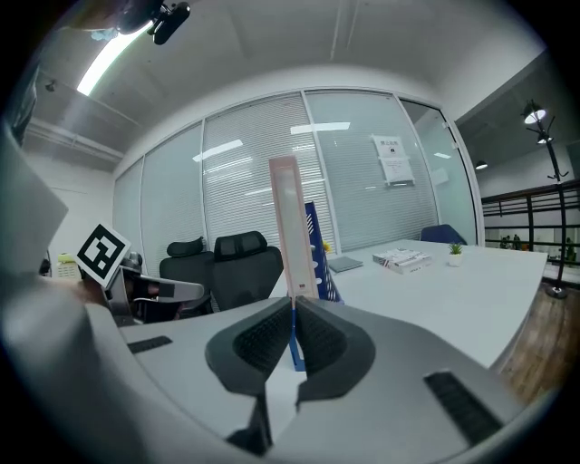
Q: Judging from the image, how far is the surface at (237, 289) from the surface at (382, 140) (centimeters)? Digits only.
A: 166.3
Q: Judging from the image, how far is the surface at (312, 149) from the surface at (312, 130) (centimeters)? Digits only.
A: 19.8
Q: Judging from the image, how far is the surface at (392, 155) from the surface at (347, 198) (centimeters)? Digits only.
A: 62.5
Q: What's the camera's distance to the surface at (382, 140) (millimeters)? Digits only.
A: 974
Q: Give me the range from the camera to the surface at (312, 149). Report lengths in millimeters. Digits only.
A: 1030
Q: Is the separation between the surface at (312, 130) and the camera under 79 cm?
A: nope
